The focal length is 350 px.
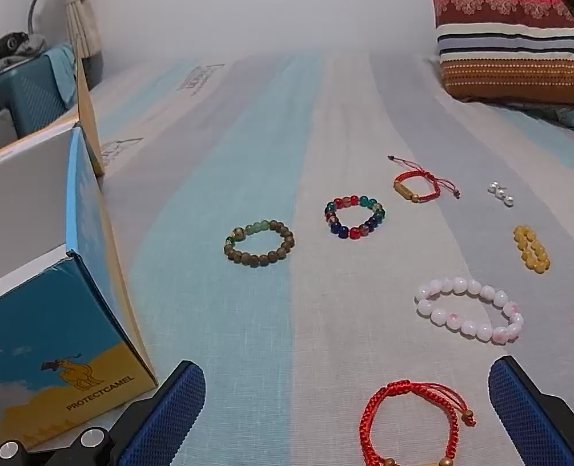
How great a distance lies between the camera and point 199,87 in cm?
93.2

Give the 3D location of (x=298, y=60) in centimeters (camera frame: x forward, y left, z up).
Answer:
(106.9, -2.0, 57.5)

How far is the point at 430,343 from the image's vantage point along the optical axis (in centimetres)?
21.0

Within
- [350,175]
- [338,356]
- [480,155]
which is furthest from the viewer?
[480,155]

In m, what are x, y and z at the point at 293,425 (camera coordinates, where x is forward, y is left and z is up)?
(0.177, 0.000, -0.108)

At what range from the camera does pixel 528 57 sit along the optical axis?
2.079 feet

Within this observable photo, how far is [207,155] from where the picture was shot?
0.505 m

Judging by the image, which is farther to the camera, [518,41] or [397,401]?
[518,41]

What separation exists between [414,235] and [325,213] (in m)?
0.086

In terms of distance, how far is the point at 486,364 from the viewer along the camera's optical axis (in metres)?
0.190

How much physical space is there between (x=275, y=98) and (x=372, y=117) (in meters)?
0.254

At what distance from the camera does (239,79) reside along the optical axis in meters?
0.944

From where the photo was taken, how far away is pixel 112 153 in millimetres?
592

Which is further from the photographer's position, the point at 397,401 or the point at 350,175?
the point at 350,175

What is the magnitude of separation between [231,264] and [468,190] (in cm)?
27.7

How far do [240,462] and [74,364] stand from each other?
0.350 feet

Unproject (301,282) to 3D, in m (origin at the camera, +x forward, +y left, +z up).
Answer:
(0.266, -0.011, -0.038)

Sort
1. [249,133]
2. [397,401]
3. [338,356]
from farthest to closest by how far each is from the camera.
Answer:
[249,133], [338,356], [397,401]

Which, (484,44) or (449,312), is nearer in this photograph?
(449,312)

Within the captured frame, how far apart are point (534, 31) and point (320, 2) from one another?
2.377ft

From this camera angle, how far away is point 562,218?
31.5 cm

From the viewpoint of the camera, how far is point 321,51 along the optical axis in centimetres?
114.0

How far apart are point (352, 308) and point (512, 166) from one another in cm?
37.3
